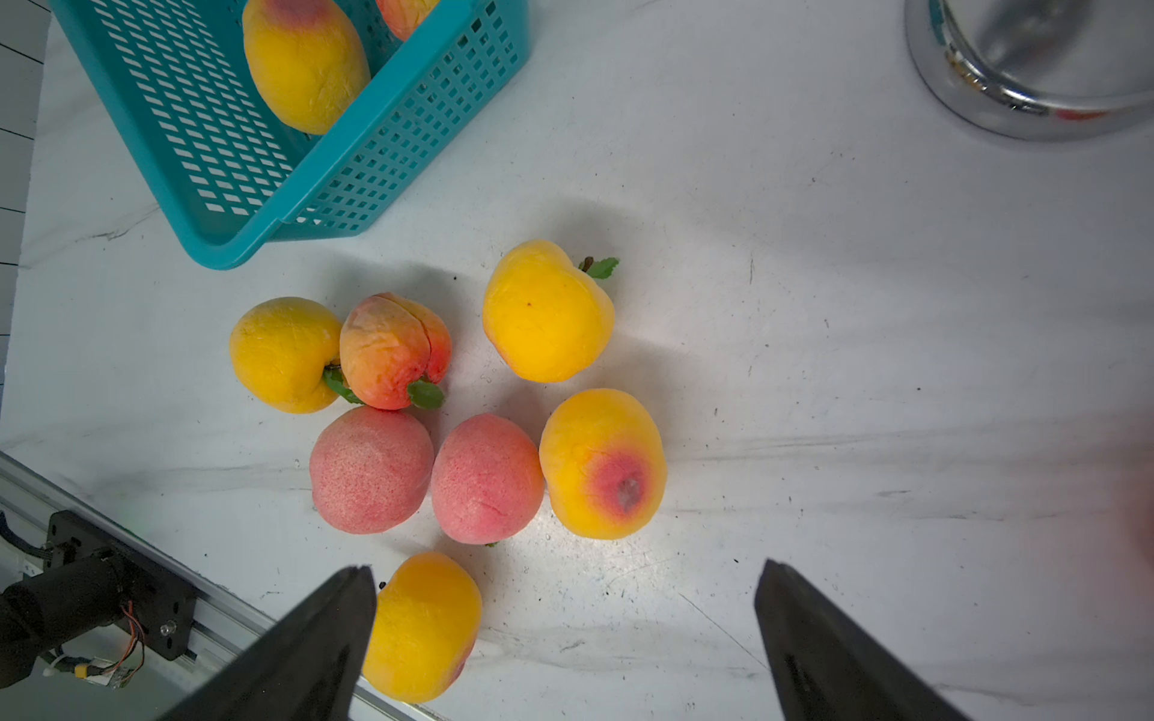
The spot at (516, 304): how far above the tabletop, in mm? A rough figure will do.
69 millimetres.
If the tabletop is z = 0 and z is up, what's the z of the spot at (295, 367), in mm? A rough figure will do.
66 millimetres.
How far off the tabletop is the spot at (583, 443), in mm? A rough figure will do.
69 millimetres.
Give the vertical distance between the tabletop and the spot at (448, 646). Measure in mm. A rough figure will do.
56 millimetres.
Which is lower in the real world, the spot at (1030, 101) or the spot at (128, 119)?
The spot at (1030, 101).
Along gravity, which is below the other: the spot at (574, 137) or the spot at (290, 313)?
The spot at (574, 137).
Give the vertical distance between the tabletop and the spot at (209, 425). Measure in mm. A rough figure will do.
0 millimetres.
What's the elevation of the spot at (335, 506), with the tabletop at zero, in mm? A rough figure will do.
72 millimetres.
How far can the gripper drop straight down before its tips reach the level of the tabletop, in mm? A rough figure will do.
184 millimetres.
